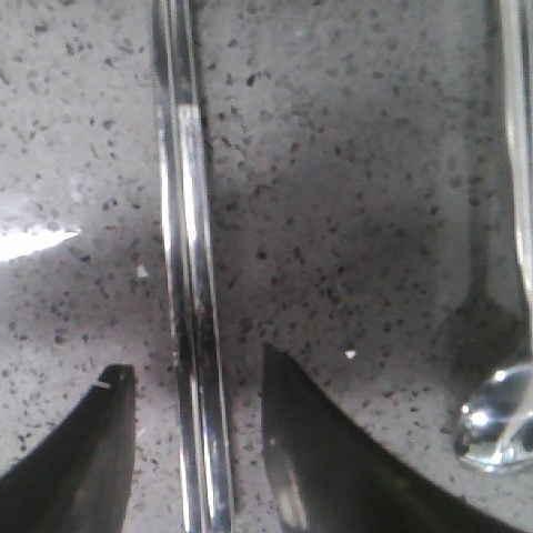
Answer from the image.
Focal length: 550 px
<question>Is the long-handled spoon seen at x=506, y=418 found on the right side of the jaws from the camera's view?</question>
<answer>Yep</answer>
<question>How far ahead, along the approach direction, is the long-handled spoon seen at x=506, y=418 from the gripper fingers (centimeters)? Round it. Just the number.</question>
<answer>2</answer>
